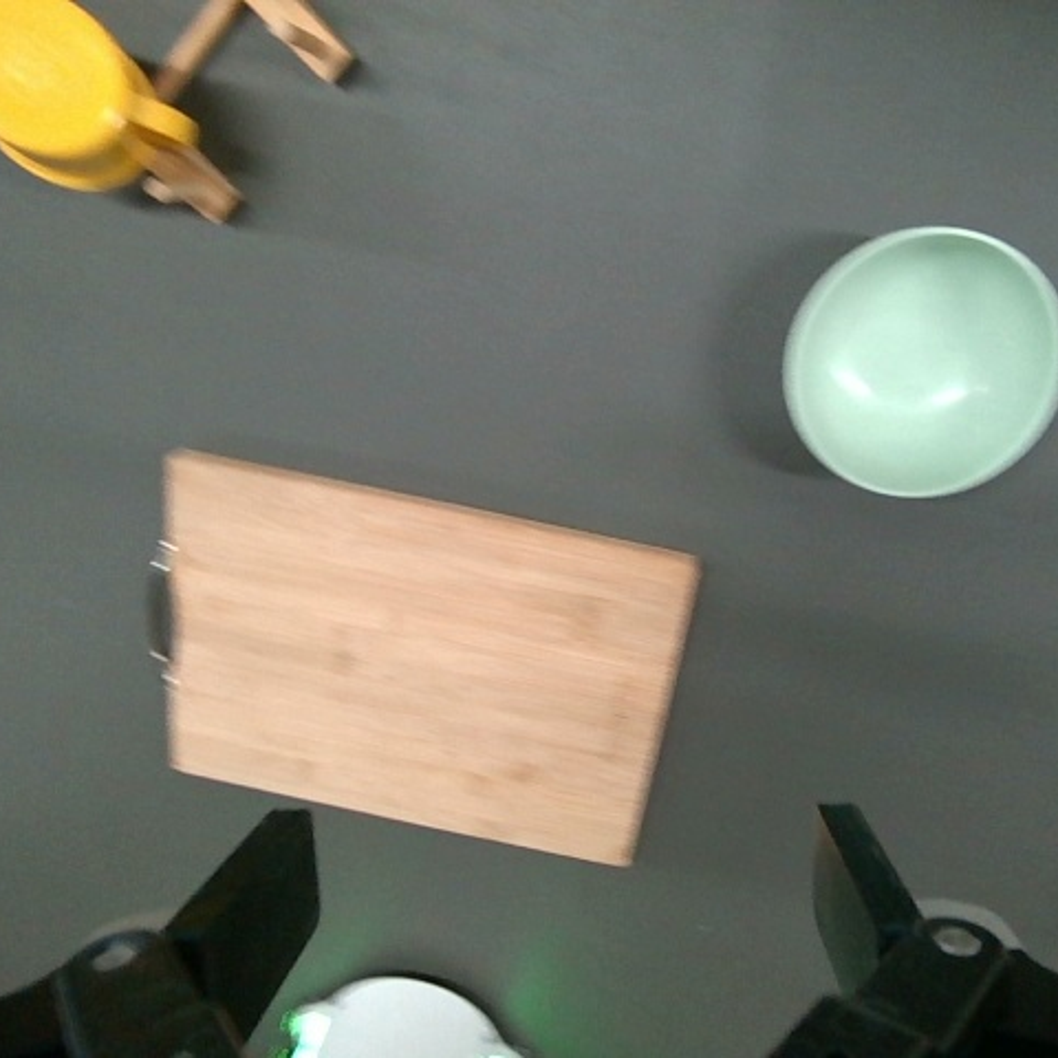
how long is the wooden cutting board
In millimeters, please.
334 mm
